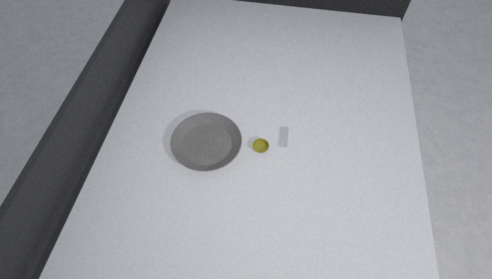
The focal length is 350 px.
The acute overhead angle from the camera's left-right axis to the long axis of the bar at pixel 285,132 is 83°.
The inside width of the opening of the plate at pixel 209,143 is 20.9cm.
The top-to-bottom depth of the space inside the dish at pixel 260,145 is 1.2cm.
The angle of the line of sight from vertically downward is 35°.
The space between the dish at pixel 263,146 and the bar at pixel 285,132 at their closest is 3.4cm.
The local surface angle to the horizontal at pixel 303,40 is 0°.
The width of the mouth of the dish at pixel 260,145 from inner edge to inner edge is 4.7cm.
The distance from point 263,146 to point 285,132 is 8.8cm.
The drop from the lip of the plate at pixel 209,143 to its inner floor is 2.0cm.
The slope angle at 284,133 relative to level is 0°.
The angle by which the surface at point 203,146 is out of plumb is 90°.
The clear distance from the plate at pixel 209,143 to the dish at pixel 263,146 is 3.3cm.
